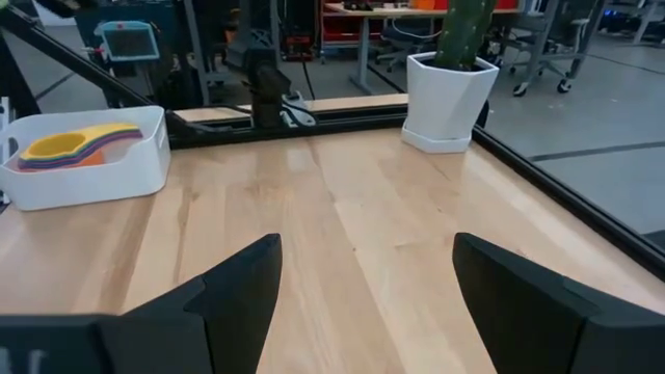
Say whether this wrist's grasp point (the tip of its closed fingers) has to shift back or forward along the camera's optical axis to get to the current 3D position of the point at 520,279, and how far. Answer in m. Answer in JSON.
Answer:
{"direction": "back", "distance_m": 0.036}

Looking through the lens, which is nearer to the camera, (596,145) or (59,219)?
(59,219)

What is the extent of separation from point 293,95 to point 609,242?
20.24 inches

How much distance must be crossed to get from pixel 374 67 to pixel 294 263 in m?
3.74

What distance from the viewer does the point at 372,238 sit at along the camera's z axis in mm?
384

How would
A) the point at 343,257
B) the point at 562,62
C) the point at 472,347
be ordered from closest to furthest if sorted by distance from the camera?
1. the point at 472,347
2. the point at 343,257
3. the point at 562,62

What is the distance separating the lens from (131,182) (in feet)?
1.41

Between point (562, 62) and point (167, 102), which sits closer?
point (167, 102)

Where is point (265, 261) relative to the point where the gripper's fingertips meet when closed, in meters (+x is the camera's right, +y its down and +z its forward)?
(-0.029, 0.000, -0.022)

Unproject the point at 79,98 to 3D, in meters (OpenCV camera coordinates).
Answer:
(-2.058, -0.732, 2.679)

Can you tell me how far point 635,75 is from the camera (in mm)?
3669

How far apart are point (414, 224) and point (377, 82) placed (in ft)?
10.44

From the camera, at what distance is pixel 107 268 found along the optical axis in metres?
0.34

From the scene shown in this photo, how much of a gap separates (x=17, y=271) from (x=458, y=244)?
436mm

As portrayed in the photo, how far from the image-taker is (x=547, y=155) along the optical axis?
2.15 meters

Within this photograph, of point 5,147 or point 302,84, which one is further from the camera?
point 302,84

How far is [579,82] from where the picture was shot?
3410 mm

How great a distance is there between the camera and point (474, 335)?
11.17 inches

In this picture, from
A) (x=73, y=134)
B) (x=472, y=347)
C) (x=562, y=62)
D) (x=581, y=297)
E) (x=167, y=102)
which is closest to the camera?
(x=581, y=297)

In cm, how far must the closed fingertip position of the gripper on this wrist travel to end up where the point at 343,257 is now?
25.7

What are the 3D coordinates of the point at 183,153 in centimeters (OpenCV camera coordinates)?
(-24.7, -5.8, 54.6)

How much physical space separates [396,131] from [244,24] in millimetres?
311

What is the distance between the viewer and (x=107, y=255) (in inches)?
14.09

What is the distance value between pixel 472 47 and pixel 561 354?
51.1 cm

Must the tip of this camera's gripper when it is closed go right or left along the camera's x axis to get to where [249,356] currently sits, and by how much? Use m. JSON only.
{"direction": "left", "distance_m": 0.031}

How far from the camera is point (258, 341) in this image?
0.276ft

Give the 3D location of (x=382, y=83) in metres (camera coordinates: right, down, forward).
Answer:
(0.482, -1.052, 3.349)
